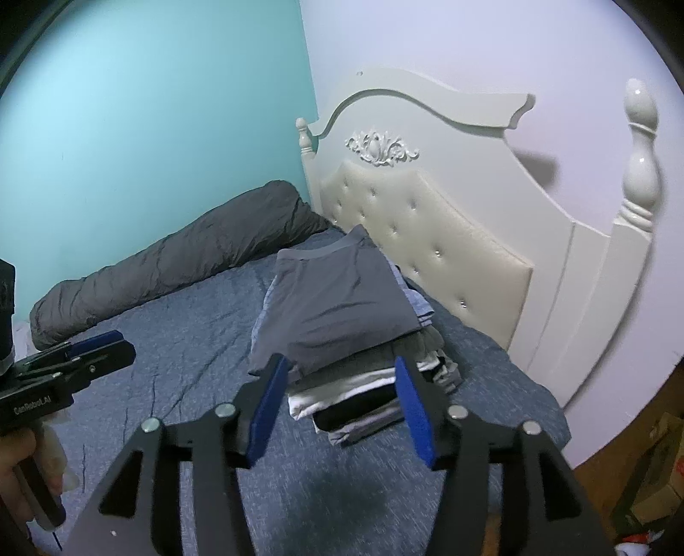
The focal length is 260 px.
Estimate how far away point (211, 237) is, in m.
1.063
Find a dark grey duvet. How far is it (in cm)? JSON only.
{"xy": [314, 497], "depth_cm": 34.2}
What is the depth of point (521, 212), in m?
0.365
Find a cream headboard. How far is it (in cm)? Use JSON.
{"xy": [414, 161], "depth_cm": 56.5}
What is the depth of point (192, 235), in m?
1.060
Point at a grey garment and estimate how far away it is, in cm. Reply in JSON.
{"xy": [338, 302], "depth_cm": 35.4}
